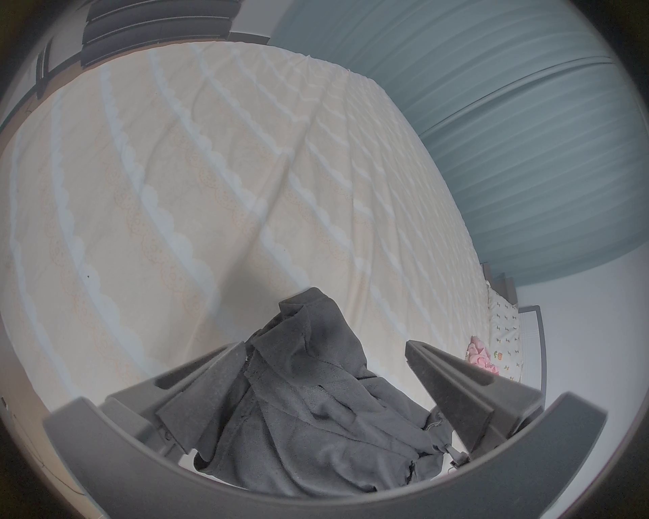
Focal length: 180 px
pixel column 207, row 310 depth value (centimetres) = 11.9
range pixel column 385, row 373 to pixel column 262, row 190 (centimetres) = 28.5
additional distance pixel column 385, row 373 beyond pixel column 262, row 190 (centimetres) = 4.4
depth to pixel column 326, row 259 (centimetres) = 20.1
